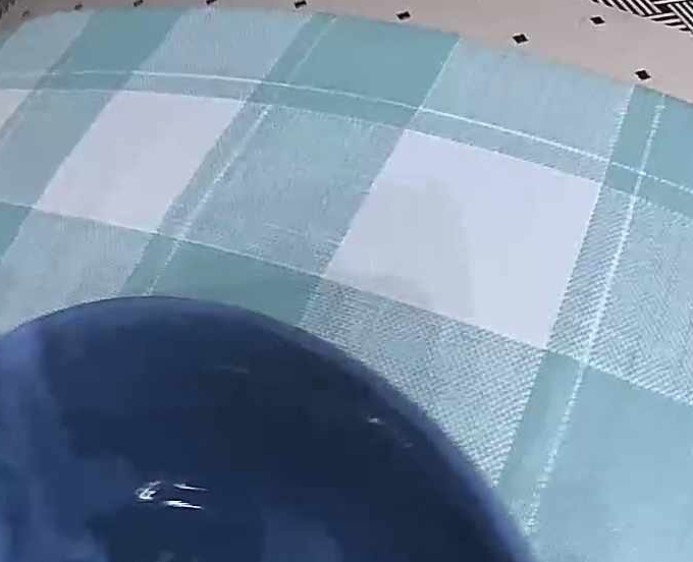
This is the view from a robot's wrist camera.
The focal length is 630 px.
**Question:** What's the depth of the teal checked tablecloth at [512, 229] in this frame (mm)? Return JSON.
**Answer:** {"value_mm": 210}

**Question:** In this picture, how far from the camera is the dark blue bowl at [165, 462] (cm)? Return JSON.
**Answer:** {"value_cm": 13.3}

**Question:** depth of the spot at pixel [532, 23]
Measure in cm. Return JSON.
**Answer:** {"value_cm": 94.1}

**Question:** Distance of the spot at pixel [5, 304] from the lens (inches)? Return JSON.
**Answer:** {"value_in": 9.3}

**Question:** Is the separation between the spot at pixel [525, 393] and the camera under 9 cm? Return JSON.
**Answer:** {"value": false}

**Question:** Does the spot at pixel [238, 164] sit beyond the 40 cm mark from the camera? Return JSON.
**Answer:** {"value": false}

